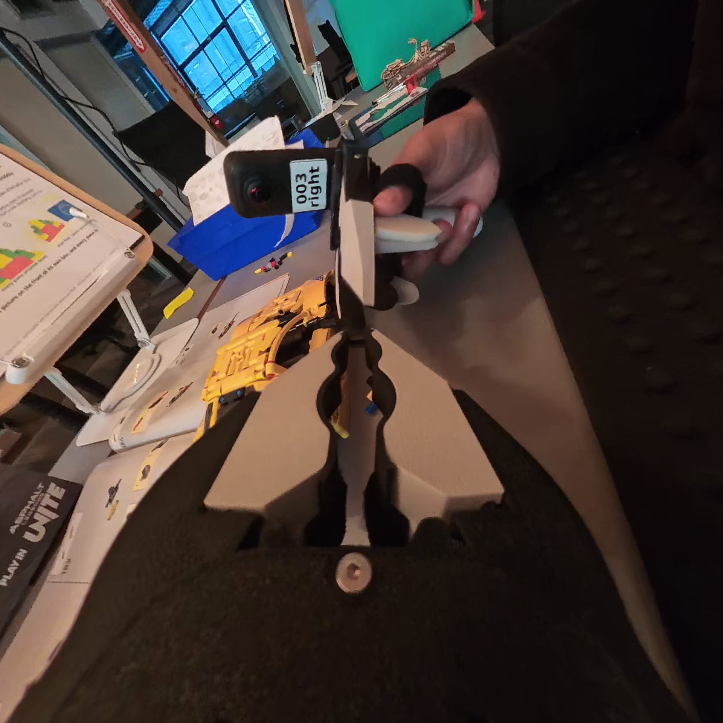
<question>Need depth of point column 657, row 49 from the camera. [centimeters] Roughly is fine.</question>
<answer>21cm</answer>
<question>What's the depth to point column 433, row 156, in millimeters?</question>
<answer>201mm</answer>
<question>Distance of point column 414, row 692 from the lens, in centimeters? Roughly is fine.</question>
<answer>4cm</answer>
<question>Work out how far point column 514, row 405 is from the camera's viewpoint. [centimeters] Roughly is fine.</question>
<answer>18cm</answer>
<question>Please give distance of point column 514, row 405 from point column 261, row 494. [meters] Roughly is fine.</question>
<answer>0.16m</answer>
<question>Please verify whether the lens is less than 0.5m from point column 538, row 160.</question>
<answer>yes</answer>
